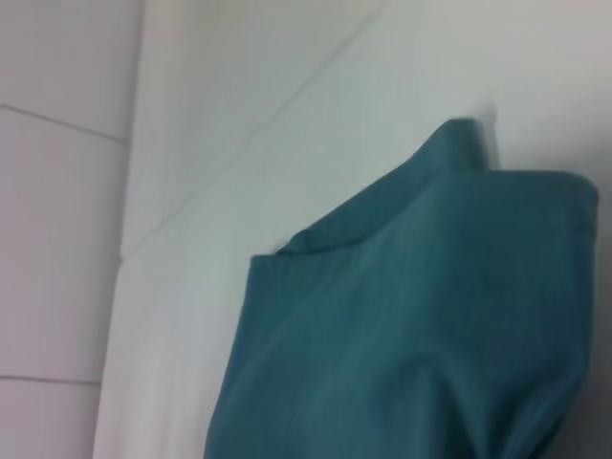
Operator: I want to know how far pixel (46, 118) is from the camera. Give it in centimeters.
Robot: 92.3 centimeters.
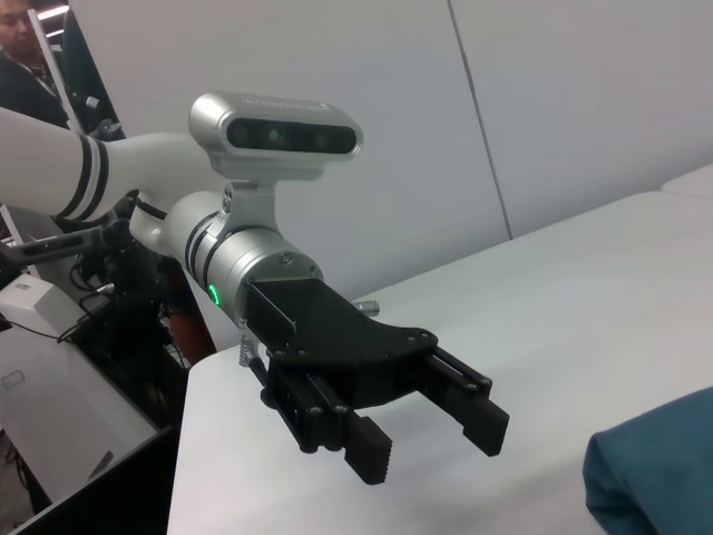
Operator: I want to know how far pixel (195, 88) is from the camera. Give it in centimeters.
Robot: 76.0 centimeters.
